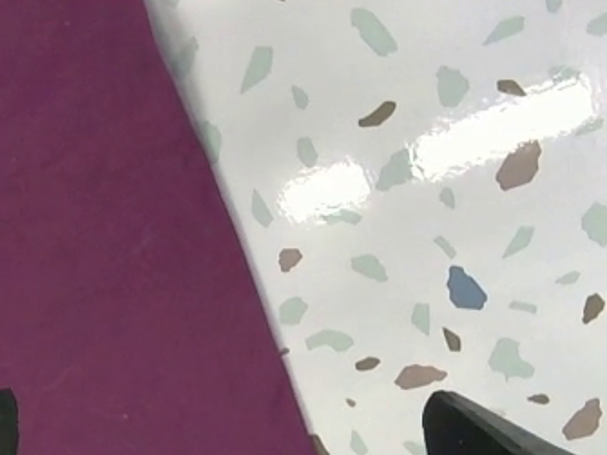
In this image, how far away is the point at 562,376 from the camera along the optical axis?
0.989ft

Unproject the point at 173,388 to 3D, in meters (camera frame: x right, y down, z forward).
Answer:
(-0.059, 0.073, 0.313)

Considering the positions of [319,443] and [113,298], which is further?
[319,443]

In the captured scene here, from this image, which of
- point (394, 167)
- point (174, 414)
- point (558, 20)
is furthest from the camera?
point (174, 414)

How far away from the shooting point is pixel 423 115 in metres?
0.266

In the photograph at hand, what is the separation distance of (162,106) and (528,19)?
0.420 ft

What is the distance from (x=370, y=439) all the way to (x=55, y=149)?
184mm

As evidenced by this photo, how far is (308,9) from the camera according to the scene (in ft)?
0.836

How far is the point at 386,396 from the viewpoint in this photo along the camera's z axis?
0.310 meters

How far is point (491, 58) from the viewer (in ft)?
0.847

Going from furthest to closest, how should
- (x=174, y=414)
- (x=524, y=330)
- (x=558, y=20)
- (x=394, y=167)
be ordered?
1. (x=174, y=414)
2. (x=524, y=330)
3. (x=394, y=167)
4. (x=558, y=20)

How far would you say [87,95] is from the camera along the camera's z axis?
0.872ft

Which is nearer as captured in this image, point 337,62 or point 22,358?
point 337,62

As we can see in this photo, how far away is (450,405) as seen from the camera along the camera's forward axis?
13.4 centimetres

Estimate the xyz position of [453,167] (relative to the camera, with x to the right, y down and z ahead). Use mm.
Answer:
(54, -21, 272)

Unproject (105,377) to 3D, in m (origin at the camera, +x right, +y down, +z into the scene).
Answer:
(-0.090, 0.068, 0.313)

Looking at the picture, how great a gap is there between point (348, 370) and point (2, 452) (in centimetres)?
19.5

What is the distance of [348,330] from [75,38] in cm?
15.5

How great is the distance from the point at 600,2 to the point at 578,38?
0.012 metres

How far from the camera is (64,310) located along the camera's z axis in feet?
0.987

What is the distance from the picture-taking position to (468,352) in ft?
0.985

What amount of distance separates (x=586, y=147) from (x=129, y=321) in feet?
0.623

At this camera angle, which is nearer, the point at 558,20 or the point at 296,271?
the point at 558,20
